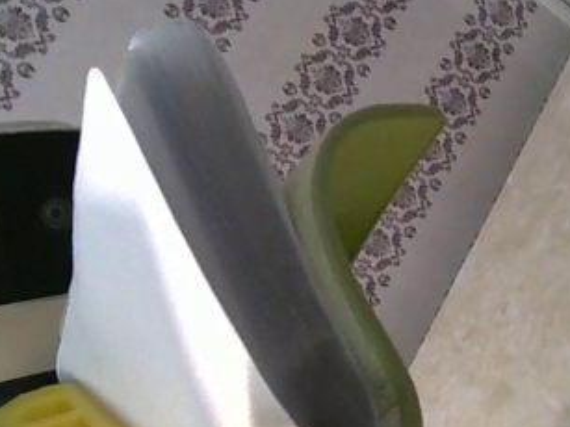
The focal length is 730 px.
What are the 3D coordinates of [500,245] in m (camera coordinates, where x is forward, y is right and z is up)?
(0.680, 0.206, -0.031)

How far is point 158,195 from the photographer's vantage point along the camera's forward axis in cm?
9.5

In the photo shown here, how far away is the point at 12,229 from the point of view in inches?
7.25

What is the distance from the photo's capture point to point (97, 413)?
0.142m

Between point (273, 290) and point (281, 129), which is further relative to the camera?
point (281, 129)

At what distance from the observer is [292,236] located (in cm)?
9.0

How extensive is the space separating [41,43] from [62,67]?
0.027 meters

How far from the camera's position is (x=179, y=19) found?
72.3 cm

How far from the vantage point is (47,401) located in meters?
0.152

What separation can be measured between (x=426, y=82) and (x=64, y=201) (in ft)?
2.130

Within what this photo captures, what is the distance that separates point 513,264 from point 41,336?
1.710 ft

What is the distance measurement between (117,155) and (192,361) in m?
0.030

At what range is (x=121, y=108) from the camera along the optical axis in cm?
10.3

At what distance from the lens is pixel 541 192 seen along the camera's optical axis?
661 mm

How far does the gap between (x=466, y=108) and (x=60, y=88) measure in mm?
418

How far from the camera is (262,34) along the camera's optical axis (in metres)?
0.744

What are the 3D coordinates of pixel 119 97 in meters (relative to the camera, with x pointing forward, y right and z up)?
(0.104, -0.022, 0.016)

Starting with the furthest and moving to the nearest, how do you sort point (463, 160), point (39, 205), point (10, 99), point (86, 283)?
point (463, 160)
point (10, 99)
point (39, 205)
point (86, 283)

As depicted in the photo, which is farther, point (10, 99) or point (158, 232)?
point (10, 99)

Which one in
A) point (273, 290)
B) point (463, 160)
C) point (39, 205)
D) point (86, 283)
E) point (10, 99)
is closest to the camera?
point (273, 290)

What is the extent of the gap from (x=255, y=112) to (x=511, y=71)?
0.987 feet

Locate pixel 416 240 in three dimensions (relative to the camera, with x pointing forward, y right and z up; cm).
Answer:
(78.5, 14.4, -2.9)

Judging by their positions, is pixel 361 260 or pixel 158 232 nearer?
pixel 158 232
